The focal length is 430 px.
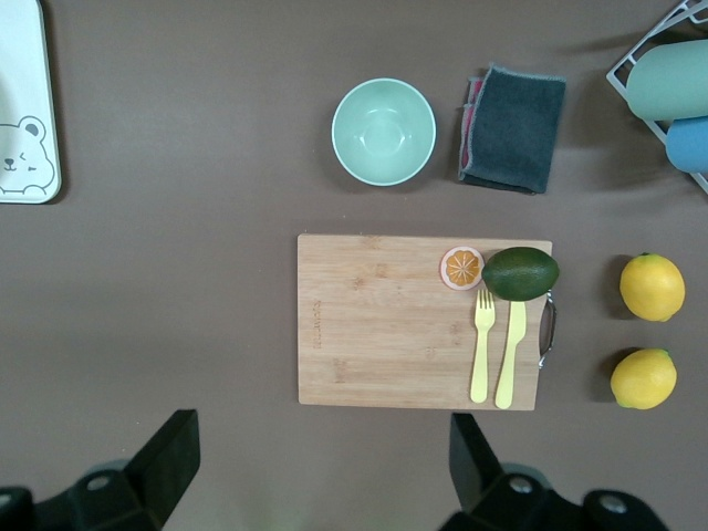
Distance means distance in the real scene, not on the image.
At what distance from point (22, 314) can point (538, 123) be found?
742 millimetres

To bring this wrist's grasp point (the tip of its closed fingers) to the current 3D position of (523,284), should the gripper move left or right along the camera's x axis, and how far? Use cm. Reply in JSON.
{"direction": "right", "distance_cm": 20.6}

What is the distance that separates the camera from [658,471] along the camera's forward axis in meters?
0.615

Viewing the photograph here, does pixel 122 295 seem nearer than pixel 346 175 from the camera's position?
No

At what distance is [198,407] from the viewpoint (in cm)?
62.0

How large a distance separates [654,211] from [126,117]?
0.696 m

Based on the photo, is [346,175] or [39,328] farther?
[39,328]

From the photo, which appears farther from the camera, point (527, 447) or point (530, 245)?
point (527, 447)

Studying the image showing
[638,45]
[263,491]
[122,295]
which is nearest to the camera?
[638,45]

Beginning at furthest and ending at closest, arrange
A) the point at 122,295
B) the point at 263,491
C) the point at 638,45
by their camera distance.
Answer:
the point at 263,491
the point at 122,295
the point at 638,45

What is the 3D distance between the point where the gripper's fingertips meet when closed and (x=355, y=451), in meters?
0.507

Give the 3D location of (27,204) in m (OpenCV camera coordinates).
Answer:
(-0.447, -0.086, 0.575)

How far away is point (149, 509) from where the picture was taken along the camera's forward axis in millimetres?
114

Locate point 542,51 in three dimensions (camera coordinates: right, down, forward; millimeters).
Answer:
(228, -266, 521)

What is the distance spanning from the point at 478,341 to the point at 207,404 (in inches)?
15.56

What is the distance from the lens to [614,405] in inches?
23.59

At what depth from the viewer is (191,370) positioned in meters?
0.610

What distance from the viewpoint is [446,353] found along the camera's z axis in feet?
1.902

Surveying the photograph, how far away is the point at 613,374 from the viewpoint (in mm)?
566

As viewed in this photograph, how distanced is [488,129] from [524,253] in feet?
0.512

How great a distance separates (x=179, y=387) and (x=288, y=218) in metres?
0.294

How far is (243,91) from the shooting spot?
54.1 centimetres

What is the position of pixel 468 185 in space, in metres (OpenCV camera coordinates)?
(0.144, -0.106, 0.552)

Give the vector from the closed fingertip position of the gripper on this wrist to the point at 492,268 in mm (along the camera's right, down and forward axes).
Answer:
(175, -59, 353)

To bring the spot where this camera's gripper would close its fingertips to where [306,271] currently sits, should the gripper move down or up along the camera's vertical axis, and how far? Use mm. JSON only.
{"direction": "up", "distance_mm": 54}

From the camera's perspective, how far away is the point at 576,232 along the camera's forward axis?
1.832 ft

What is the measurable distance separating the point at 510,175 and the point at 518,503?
48.1cm
